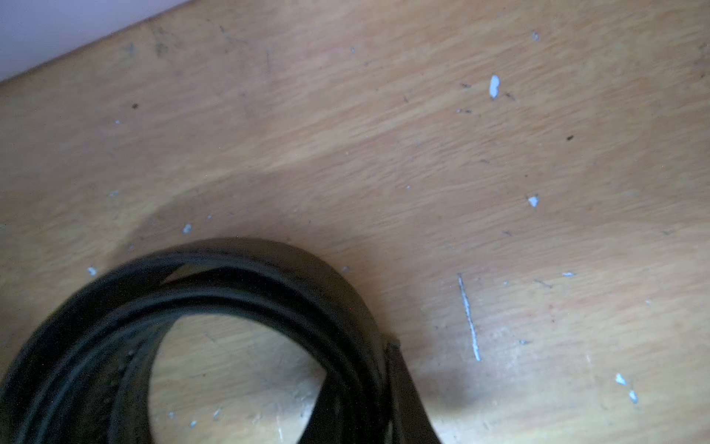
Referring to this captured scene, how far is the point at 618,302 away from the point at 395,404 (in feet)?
0.320

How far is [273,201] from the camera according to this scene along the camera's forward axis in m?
0.104

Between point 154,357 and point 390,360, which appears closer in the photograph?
point 390,360

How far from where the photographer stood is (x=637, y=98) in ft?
0.319

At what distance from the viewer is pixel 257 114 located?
10.5 cm

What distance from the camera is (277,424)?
0.338 feet

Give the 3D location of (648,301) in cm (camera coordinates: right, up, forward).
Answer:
(11.4, -2.9, 9.6)

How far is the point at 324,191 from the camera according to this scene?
0.103 meters

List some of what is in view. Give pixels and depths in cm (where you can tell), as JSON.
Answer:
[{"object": "counter", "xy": [500, 154], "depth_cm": 10.0}, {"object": "coil", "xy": [269, 276]}]

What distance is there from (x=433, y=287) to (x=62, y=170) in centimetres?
16.8

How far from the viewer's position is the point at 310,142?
4.08 inches

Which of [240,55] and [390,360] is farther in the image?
[240,55]

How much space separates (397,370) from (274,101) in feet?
0.348

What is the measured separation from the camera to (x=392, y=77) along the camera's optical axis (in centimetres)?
10.2

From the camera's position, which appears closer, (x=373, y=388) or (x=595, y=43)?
(x=373, y=388)

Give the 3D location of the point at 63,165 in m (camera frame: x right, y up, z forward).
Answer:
(-0.129, 0.022, 0.109)

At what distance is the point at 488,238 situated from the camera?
0.326 ft

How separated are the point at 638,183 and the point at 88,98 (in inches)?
9.10
